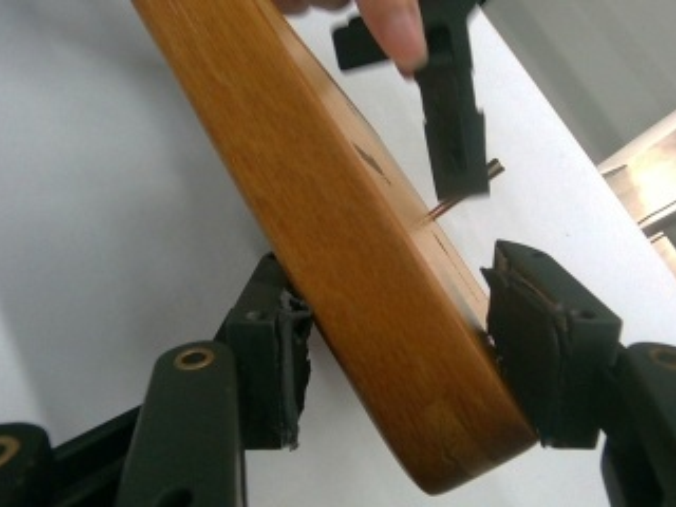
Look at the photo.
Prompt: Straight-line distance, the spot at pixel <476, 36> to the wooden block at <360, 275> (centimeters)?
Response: About 42.2 centimeters, straight-line.

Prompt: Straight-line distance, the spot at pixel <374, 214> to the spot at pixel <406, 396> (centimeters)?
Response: About 3.3 centimeters, straight-line.

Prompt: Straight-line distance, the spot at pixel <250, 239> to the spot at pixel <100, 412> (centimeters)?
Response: About 8.5 centimeters, straight-line.

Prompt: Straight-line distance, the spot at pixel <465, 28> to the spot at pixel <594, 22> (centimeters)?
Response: About 168.3 centimeters, straight-line.

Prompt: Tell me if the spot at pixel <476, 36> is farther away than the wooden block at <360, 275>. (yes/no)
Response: yes

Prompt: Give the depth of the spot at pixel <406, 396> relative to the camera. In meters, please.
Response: Depth: 0.079 meters.

